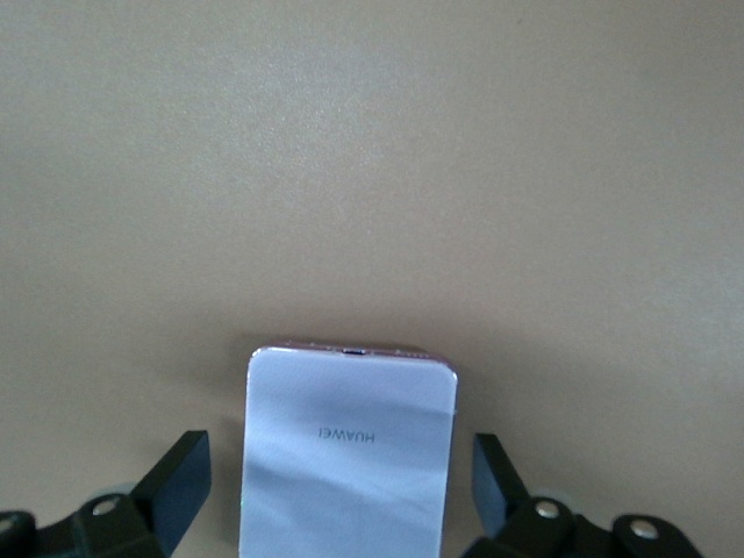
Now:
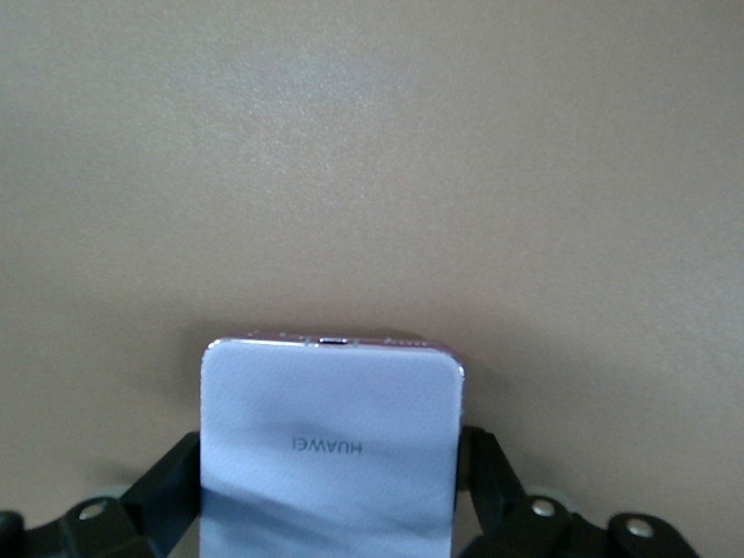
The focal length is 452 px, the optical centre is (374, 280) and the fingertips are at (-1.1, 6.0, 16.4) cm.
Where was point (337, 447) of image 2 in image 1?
[355, 436]
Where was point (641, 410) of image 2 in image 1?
[626, 411]
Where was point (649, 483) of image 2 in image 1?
[635, 476]
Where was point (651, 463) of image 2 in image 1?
[636, 458]
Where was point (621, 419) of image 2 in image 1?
[608, 419]
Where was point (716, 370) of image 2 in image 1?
[701, 372]
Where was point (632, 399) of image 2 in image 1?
[618, 400]
